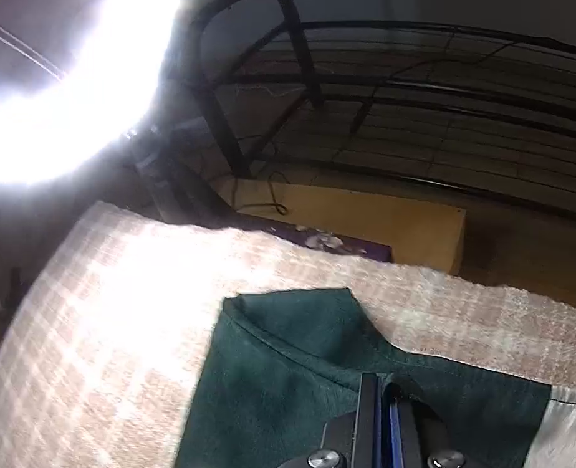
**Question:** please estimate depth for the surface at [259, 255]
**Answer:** 23 cm

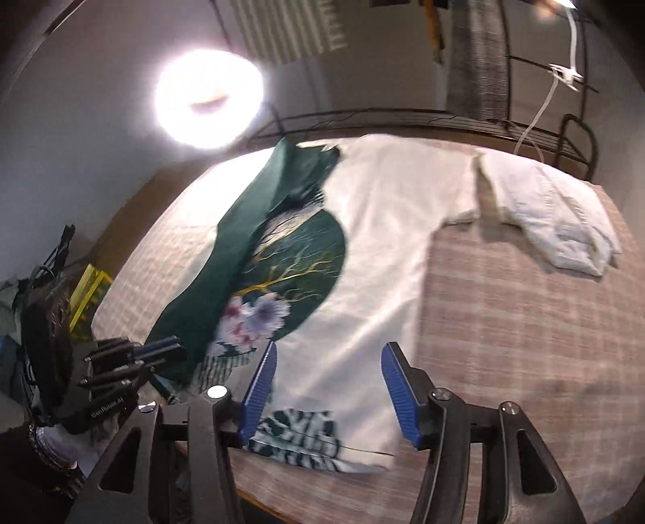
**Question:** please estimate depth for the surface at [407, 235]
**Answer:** 29 cm

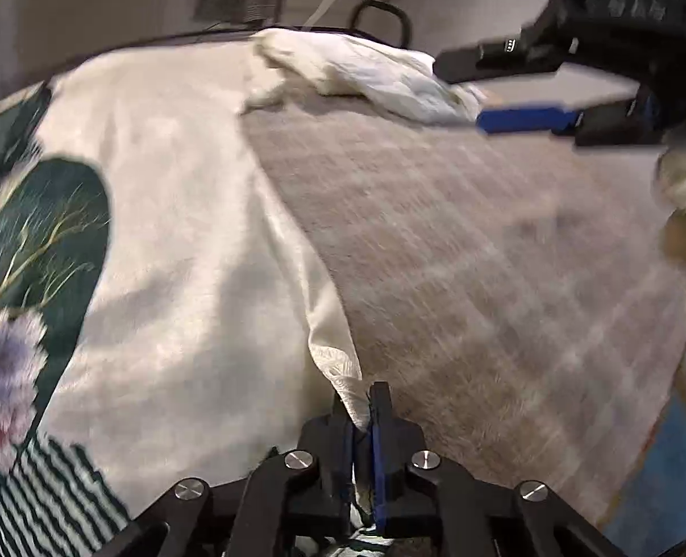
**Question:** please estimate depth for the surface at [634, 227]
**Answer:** 32 cm

